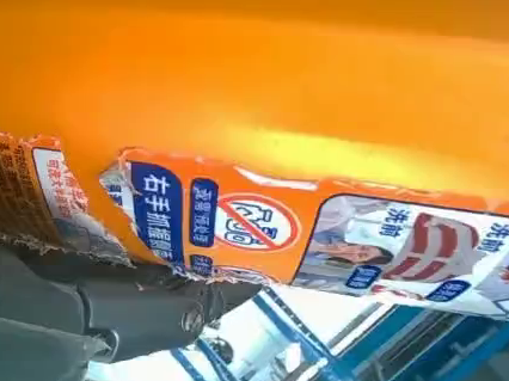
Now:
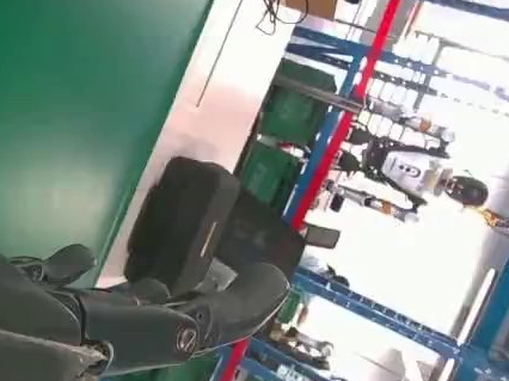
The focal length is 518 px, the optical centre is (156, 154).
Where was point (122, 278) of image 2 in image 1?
hidden
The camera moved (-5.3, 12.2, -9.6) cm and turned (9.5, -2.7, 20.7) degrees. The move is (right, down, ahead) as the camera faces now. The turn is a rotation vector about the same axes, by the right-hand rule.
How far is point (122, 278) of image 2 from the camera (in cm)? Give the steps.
Match in image 1: hidden, so can't triangulate
Estimated depth ≈ 97.2 cm
